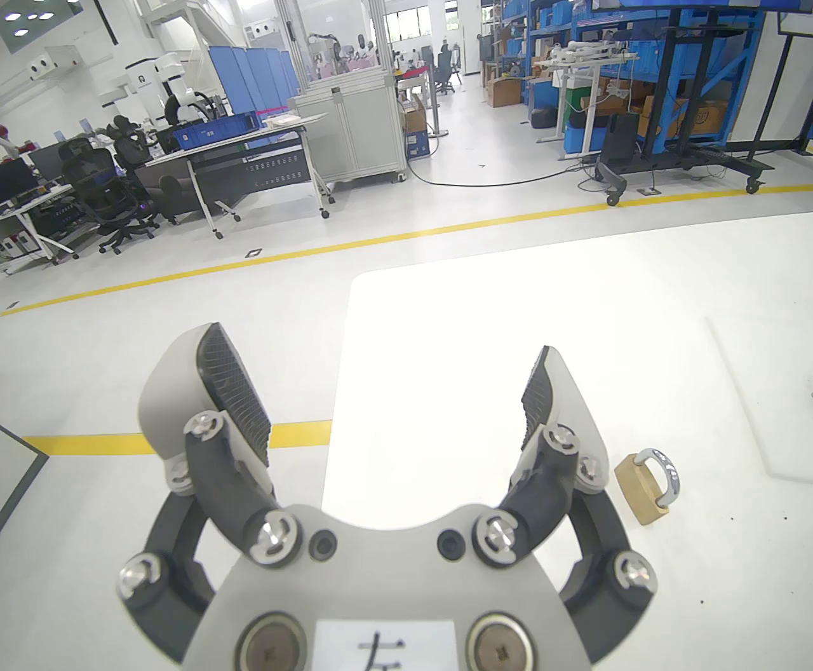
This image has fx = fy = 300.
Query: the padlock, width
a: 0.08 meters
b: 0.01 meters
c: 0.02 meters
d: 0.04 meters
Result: d
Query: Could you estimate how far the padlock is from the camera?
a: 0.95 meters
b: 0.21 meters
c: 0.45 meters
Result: b
